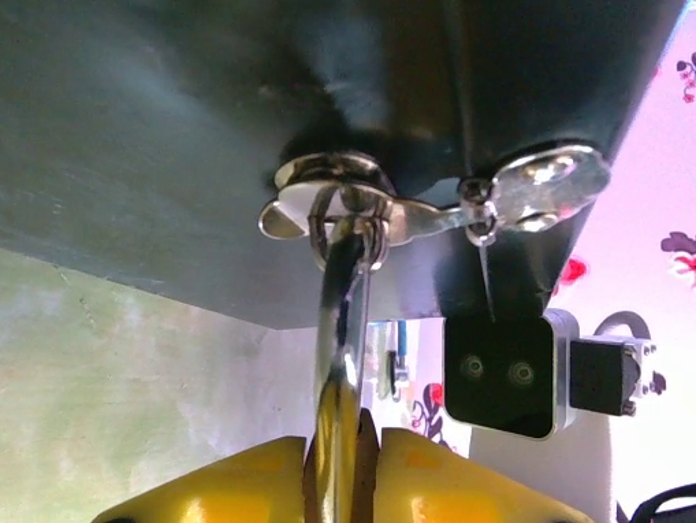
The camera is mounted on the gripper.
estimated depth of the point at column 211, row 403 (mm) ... 191
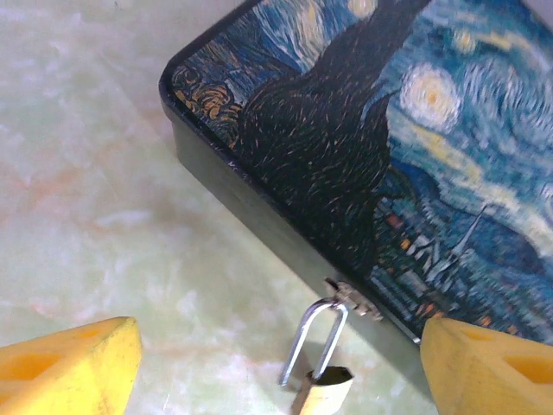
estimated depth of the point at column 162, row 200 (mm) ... 205
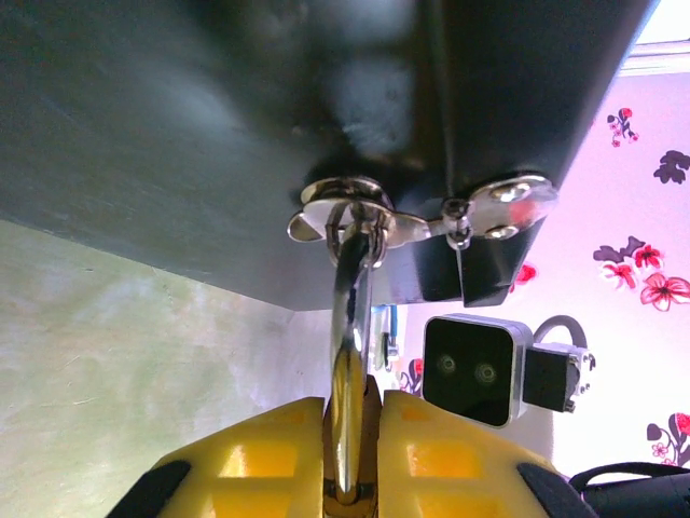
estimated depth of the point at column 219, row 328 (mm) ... 173
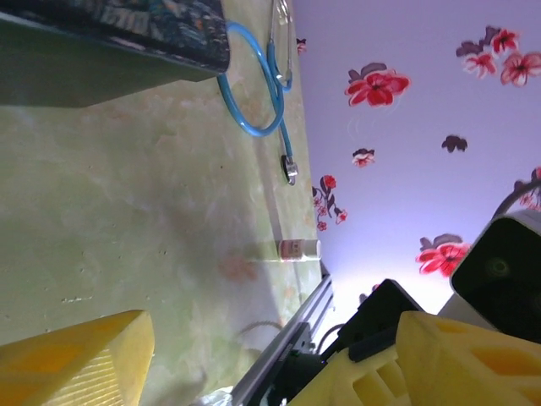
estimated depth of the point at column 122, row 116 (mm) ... 202
